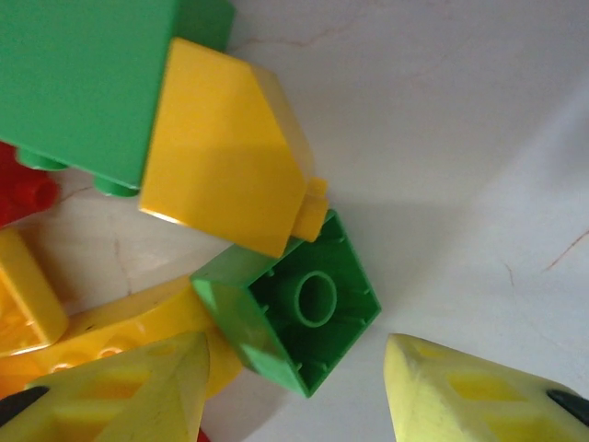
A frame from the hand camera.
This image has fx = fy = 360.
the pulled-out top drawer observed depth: Can't see any pulled-out top drawer.
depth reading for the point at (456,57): 8 cm.
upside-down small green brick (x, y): (299,313)
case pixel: No case in view.
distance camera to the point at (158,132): 6 cm.
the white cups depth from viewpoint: Not in this picture.
